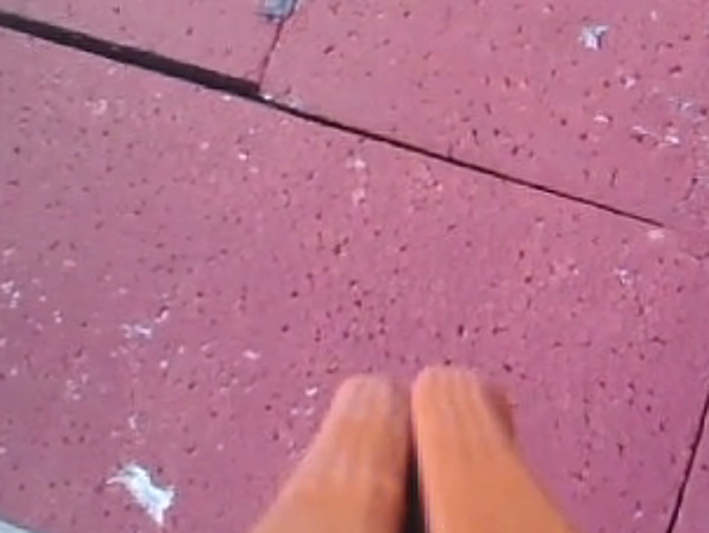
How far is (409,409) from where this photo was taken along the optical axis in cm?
10.8

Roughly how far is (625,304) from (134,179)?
5.05 inches

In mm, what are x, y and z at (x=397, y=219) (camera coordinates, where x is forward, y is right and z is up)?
(283, 11, 11)

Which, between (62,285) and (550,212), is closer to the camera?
(550,212)

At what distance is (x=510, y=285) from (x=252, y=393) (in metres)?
0.069

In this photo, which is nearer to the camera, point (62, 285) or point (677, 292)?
point (677, 292)

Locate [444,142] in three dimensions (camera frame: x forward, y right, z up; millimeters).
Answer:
(281, 22, 30)

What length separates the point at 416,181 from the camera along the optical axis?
0.927ft

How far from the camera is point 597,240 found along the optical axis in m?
0.270

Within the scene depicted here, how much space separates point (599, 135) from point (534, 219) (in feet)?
0.084

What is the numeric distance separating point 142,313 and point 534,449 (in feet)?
0.341

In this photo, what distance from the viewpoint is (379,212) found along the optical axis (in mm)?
285

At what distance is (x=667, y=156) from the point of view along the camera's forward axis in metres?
0.267

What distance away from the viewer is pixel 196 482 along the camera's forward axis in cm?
29.3

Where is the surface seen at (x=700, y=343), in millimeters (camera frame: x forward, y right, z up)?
(263, 79, -18)

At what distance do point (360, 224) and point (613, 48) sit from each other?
7.5 centimetres

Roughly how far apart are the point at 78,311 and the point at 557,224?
0.124m

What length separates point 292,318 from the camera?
0.948 feet

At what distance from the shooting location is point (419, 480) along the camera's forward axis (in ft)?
0.321

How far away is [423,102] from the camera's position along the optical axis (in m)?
0.283
